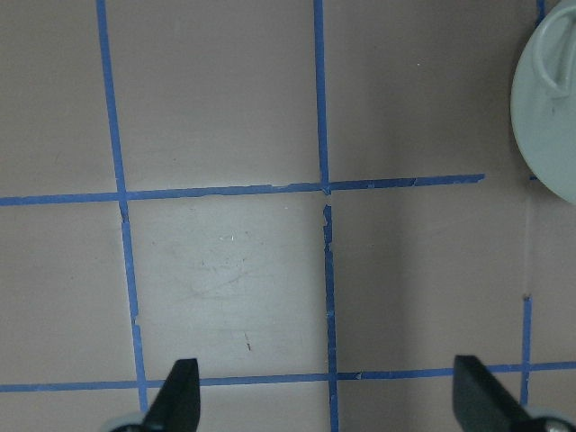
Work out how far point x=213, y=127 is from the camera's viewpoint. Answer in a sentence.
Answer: Point x=213, y=127 has a depth from the camera of 18.7 inches.
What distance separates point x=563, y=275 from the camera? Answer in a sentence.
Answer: From where the picture was taken, point x=563, y=275 is about 20.0 inches away.
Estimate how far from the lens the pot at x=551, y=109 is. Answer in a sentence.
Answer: From the viewpoint of this photo, the pot at x=551, y=109 is 17.4 inches away.
